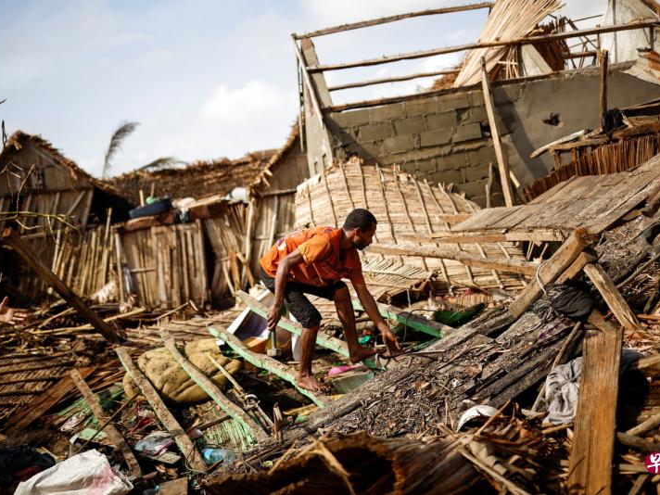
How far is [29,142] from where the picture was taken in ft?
39.1

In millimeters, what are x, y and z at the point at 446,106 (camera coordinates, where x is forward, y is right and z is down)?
(8491, 1952, -2376)

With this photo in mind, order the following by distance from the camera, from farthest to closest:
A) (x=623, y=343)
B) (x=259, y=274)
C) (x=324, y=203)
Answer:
1. (x=259, y=274)
2. (x=324, y=203)
3. (x=623, y=343)

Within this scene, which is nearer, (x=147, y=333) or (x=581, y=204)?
(x=581, y=204)

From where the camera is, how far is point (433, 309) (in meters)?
5.71

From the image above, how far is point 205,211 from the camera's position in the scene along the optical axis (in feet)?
35.5

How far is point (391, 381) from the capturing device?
3.52 m

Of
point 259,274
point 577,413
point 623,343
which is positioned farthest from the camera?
point 259,274

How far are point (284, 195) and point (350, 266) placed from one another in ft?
23.5

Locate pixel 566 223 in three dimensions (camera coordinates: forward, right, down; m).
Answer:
(4.06, 1.89, -0.19)

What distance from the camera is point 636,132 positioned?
227 inches

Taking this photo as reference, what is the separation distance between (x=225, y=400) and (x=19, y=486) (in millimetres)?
1869

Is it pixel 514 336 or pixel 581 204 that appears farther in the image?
pixel 581 204

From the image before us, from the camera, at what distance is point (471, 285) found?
6.31 meters

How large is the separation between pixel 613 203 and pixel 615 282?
2.85ft

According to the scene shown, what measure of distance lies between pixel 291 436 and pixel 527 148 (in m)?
7.08

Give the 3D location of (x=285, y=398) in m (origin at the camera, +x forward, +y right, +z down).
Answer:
(5.51, -0.50, 1.66)

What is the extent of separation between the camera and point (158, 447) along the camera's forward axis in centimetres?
449

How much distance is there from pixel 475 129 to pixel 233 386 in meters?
5.82

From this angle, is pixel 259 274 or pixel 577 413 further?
pixel 259 274

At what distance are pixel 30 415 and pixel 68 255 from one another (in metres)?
6.35

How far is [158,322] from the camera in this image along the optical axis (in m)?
9.67

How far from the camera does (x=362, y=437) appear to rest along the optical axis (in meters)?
2.12
